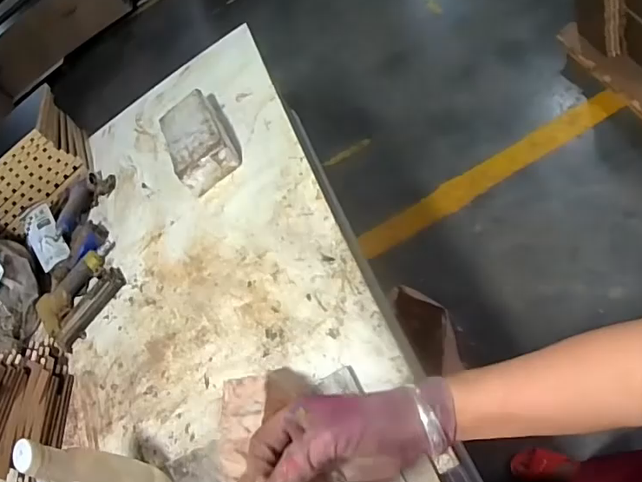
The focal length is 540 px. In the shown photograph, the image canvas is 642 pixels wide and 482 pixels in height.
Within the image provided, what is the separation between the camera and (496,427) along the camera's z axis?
338 mm

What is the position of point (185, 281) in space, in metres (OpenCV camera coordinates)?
(-0.222, 0.069, 0.854)

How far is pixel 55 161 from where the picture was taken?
1.114m

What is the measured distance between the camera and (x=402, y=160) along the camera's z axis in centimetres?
189.0

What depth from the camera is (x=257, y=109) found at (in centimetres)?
97.9

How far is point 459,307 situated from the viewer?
159.6cm

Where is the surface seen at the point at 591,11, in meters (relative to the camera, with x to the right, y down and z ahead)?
(0.933, -0.793, 1.563)

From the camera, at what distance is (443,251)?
1669mm

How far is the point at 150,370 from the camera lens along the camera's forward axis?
0.804 meters

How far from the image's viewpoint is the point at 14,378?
2.528ft

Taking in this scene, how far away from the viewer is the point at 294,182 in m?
0.843

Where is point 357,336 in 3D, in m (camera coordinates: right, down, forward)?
(0.043, 0.119, 0.660)
